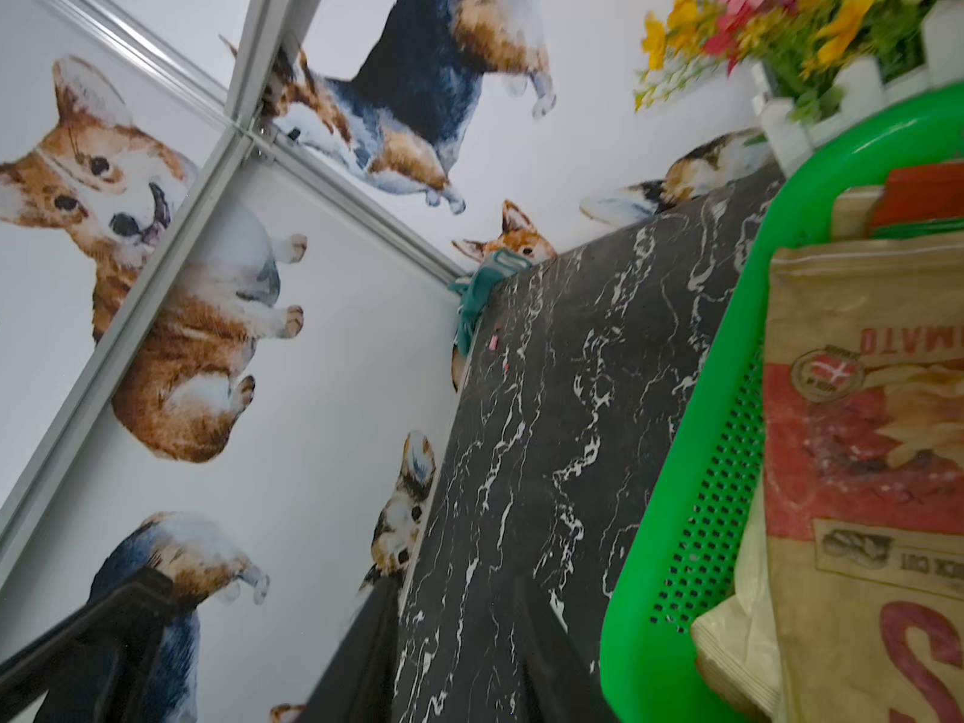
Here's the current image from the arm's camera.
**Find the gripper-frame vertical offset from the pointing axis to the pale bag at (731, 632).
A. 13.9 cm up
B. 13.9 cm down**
B

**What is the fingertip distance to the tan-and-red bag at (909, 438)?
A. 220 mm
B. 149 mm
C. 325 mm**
A

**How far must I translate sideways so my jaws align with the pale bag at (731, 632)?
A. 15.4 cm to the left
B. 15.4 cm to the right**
B

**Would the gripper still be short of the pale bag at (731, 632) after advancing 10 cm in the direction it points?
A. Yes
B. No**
B

